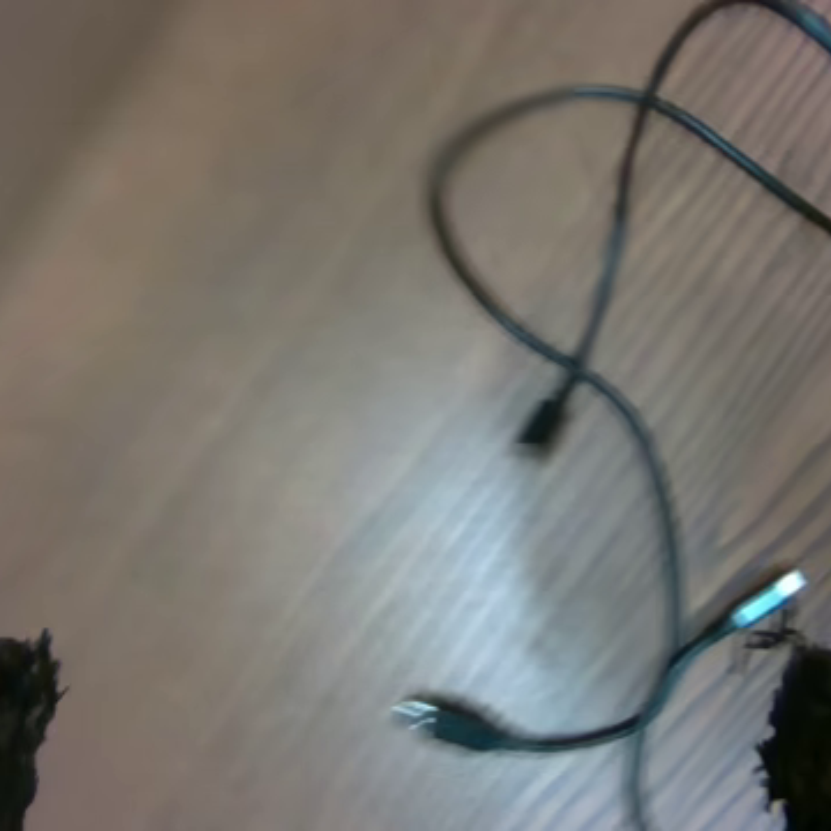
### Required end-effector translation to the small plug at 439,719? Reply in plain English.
To touch the small plug at 439,719, the robot must shift its gripper 0.7 cm to the right, 18.0 cm down and 16.4 cm forward.

